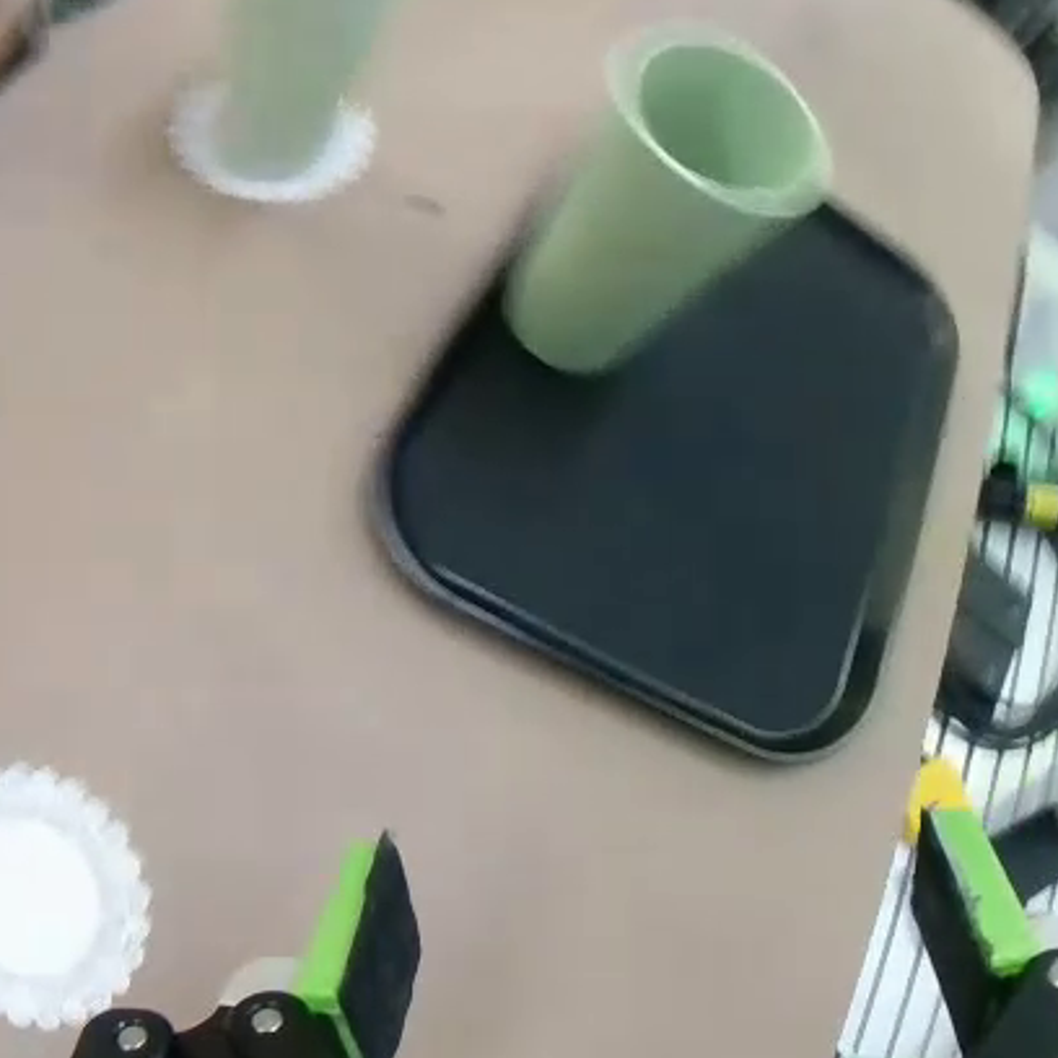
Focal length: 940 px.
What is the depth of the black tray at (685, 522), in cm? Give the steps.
Actual span ~ 25.9 cm
Edges: (467, 324), (913, 541)
Span in the image = sqrt((913 - 467)**2 + (541 - 324)**2) = 496 px
Depth = focal length * actual span / span in the image = 940 * 25.9 / 496 = 49.1 cm
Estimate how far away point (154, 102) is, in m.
0.39
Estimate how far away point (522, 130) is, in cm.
48.6
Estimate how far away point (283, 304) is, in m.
0.40
